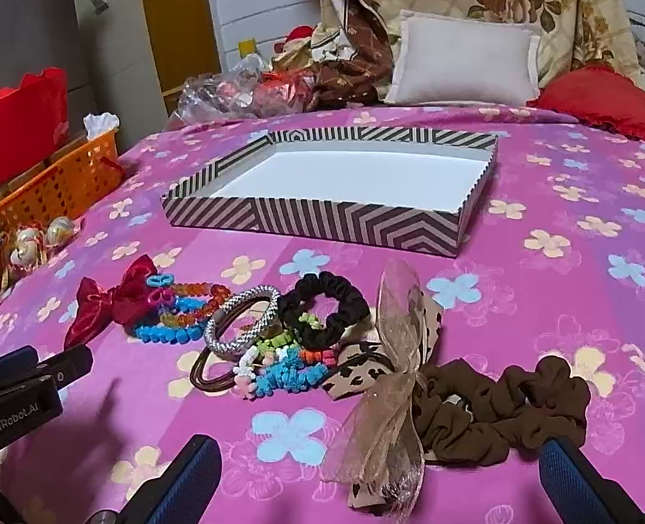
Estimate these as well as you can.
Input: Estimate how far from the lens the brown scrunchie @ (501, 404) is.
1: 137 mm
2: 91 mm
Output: 1: 137 mm
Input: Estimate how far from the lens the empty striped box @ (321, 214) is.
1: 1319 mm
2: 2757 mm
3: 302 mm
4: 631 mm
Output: 3: 302 mm
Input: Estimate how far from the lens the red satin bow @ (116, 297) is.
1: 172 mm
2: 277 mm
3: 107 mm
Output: 2: 277 mm
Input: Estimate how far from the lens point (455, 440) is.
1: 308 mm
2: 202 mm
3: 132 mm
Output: 3: 132 mm
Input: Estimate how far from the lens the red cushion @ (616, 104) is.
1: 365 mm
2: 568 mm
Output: 2: 568 mm
